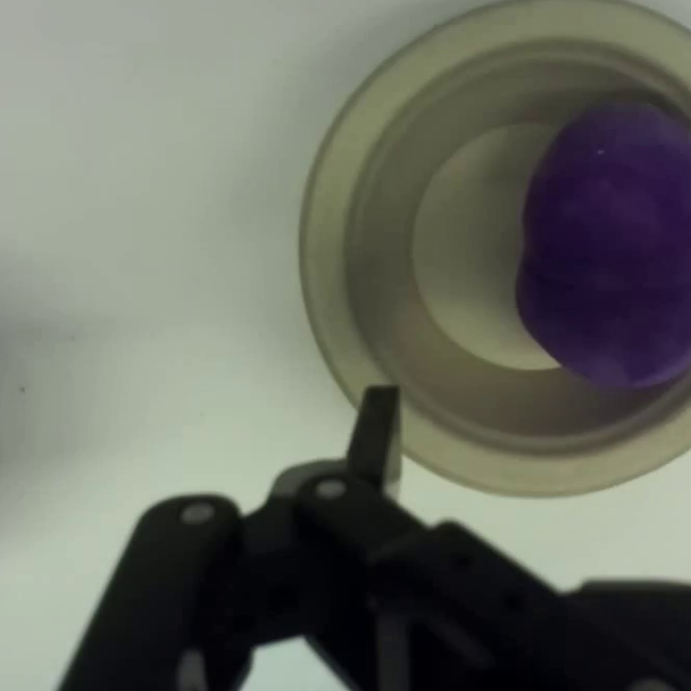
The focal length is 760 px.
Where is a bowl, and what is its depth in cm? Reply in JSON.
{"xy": [446, 125], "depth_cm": 24.9}
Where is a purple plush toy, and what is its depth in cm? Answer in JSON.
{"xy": [628, 286], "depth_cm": 21.7}
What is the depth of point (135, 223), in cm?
26.4
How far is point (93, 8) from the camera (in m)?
0.250
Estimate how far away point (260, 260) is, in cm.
26.9
